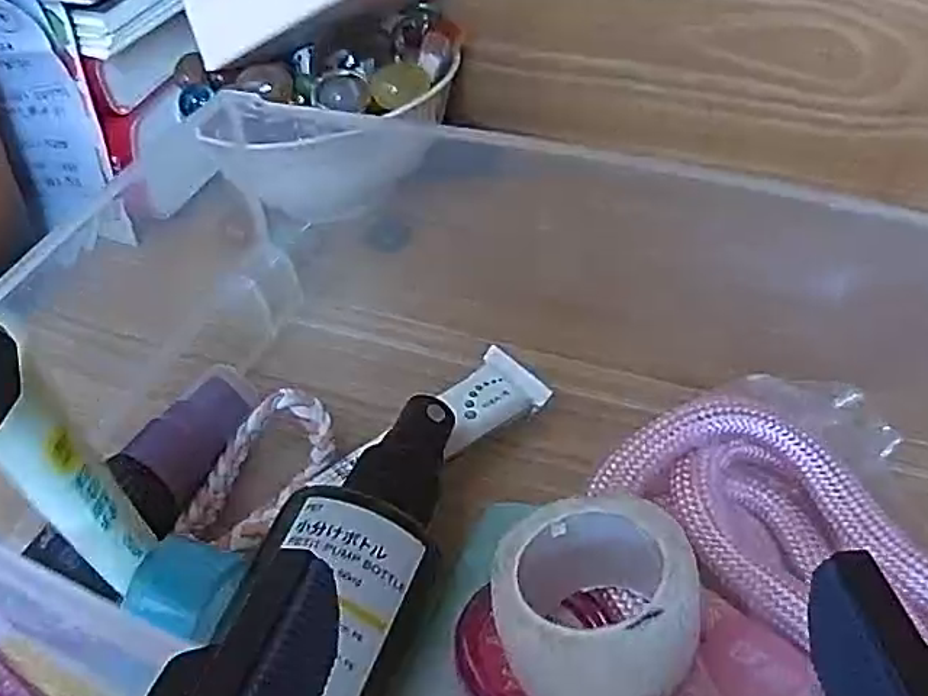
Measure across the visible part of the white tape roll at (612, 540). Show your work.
Physical span ≈ 3.7 cm
Edges: (494, 623), (699, 594)
Apparent span = √((699 − 494)² + (623 − 594)²) = 207 px
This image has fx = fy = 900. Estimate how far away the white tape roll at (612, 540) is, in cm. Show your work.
Distance = focal length × physical span / apparent span = 900 × 3.7 / 207 = 16.1 cm
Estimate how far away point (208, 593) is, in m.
0.171
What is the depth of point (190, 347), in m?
0.265
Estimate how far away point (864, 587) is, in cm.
10.1
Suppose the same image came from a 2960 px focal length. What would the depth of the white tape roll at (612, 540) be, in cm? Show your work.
Distance = focal length × physical span / apparent span = 2960 × 3.7 / 207 = 52.9 cm
